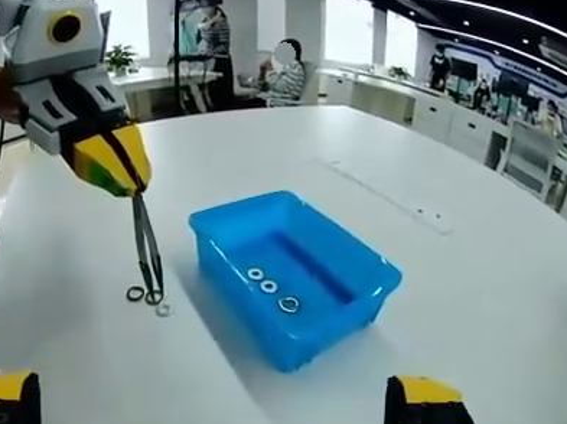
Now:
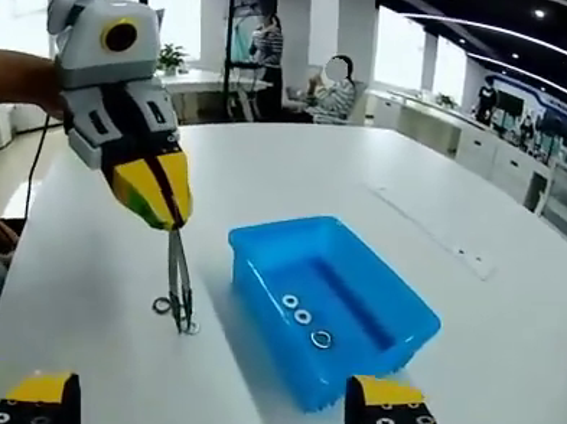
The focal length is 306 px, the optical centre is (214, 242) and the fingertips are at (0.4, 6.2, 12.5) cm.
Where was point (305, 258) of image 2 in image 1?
[265, 234]
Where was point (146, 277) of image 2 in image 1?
[116, 275]
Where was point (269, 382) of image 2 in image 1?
[245, 351]
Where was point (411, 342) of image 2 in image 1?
[376, 296]
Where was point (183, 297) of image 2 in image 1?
[152, 264]
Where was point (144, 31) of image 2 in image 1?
[88, 20]
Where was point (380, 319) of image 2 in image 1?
[342, 279]
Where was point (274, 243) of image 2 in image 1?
[234, 221]
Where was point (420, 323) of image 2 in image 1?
[382, 278]
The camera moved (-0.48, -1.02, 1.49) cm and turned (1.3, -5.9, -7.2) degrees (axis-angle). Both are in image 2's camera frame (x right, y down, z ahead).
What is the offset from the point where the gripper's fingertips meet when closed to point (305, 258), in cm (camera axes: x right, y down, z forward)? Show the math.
Same point in image 1: (265, 234)
Lens distortion: small
Corrected for the turn = (265, 234) rotated by (-1.3, 5.9, 7.2) degrees = (298, 249)
Shift in y = 249 − 258 = -9 px, too small to triangulate
Estimated depth ≈ 31.8 cm
Right of the camera ≈ 9.7 cm
Down from the camera ≈ 1.7 cm
From the fingertips = (right, down, depth) − fingertips = (9.7, 1.7, 31.8) − (0.4, 6.2, 12.5) = (9.3, -4.5, 19.3) cm
Between the fingers? no
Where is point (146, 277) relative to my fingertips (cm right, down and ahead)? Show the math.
Same point in image 1: (116, 275)
Lens distortion: small
Corrected for the turn = (116, 275) rotated by (-1.3, 5.9, 7.2) degrees = (146, 271)
Shift in y = 271 − 277 = -6 px, too small to triangulate
Estimated depth ≈ 29.9 cm
Right of the camera ≈ -6.9 cm
Down from the camera ≈ 3.5 cm
From the fingertips = (right, down, depth) − fingertips = (-6.9, 3.5, 29.9) − (0.4, 6.2, 12.5) = (-7.3, -2.7, 17.4) cm
Between the fingers? no
